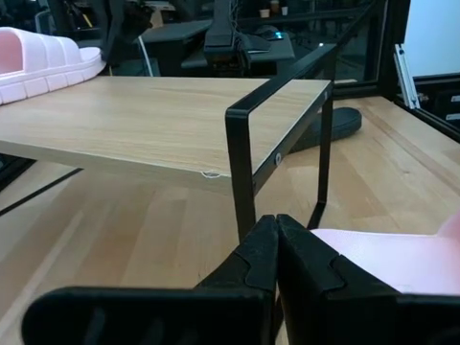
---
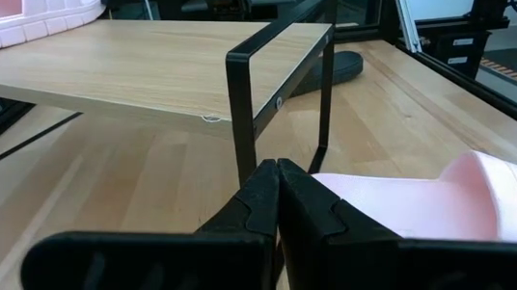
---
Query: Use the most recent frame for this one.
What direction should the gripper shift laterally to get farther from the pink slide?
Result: right
